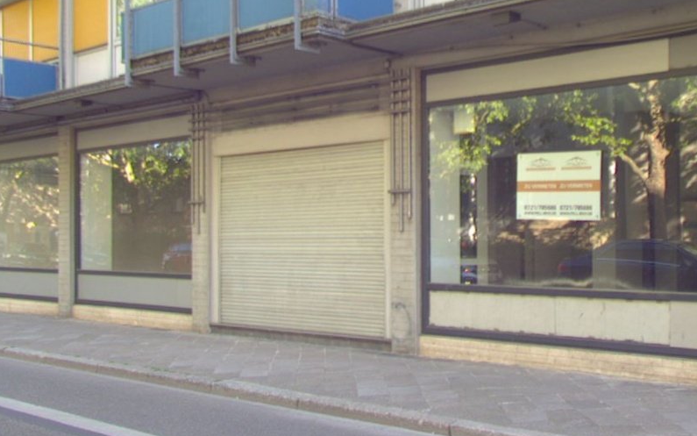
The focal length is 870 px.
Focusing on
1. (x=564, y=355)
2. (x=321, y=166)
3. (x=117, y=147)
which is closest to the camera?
(x=564, y=355)

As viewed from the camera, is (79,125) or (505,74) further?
(79,125)

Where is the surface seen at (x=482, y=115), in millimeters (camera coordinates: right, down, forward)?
(1706, -1267, 11059)

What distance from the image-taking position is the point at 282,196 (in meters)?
12.2

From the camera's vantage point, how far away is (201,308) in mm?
13140

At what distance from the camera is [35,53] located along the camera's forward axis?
16920 mm

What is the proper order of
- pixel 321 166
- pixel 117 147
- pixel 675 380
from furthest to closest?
pixel 117 147 > pixel 321 166 > pixel 675 380

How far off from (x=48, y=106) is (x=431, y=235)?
747 centimetres

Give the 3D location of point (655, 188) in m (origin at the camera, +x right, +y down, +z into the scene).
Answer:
(6.83, -0.64, 19.22)

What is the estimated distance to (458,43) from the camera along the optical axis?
9921 millimetres

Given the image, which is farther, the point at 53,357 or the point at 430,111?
the point at 53,357

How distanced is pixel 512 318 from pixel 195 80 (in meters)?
5.51

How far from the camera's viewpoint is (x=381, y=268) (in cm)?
1085

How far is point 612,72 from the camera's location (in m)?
8.79

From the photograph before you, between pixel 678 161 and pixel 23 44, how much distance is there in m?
12.7

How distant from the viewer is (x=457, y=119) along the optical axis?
1047cm

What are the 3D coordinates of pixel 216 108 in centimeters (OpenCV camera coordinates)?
(-194, -156, 1293)

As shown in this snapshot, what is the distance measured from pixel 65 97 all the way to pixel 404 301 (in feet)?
22.6

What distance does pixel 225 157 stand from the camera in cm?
1301

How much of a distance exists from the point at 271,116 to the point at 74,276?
5776 millimetres

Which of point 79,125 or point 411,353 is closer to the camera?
point 411,353

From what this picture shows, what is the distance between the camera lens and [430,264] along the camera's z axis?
1039 cm

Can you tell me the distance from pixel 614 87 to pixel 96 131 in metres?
9.67
